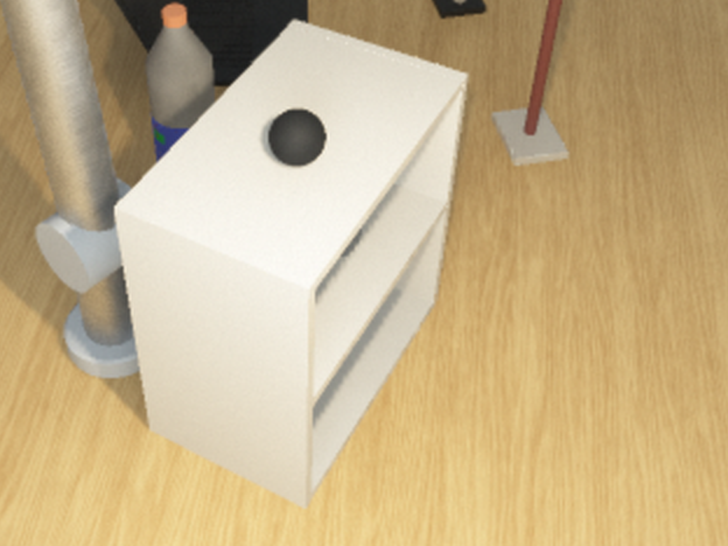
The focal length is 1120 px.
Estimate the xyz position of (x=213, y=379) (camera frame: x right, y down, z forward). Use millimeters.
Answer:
(-159, 112, 1178)

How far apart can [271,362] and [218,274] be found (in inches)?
4.49

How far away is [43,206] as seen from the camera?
1577mm

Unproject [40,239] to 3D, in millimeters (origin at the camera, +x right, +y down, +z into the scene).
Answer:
(-370, -39, 1257)

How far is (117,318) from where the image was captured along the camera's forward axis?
1.334 m

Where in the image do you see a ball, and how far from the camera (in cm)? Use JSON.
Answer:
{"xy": [297, 136], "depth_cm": 106.3}

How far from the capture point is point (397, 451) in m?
1.328

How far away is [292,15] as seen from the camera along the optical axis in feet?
6.224

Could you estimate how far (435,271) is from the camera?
1428 millimetres

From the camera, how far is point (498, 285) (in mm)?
1513

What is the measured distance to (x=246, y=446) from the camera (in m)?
1.241

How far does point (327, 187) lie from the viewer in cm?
108.6

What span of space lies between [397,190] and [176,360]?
34.8 cm
